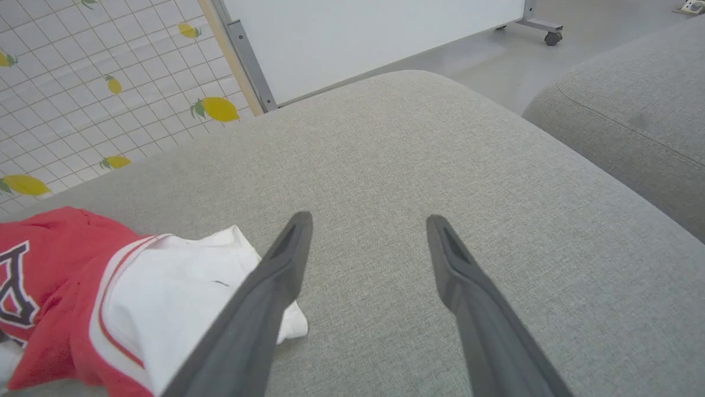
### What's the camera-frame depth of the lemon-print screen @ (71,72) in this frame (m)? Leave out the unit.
0.679

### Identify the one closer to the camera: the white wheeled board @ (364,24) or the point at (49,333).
point at (49,333)

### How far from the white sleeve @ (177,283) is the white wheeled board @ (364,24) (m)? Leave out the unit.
1.076

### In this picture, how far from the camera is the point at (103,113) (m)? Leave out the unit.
0.760

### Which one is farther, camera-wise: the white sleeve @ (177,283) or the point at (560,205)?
point at (560,205)

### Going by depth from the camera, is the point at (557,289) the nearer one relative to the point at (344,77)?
Yes

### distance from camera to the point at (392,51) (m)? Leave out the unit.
1.106

